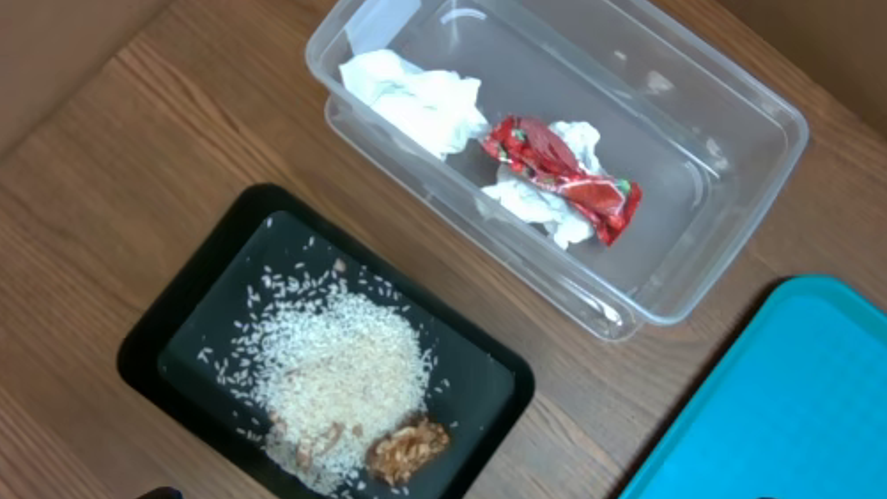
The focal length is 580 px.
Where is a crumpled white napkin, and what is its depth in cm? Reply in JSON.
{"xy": [413, 96], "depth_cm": 45.4}
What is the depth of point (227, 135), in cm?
47.9
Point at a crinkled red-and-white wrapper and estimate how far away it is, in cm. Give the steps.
Pixel: (563, 170)
Opposite edges: (501, 122), (629, 222)
Size in pixels = √((629 - 501)² + (222 - 122)²) = 162 px
Actual size ≈ 12.7 cm
Distance from the camera = focal length × actual size / size in pixels = 580 × 12.7 / 162 = 45.5 cm
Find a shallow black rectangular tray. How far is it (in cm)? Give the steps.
Pixel: (190, 360)
Opposite edges: (181, 270), (474, 481)
Size in pixels = √((474 - 181)² + (481 - 270)²) = 361 px
Actual size ≈ 27.9 cm
Distance from the camera = focal length × actual size / size in pixels = 580 × 27.9 / 361 = 44.8 cm
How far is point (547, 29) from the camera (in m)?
0.49
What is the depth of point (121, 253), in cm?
46.4
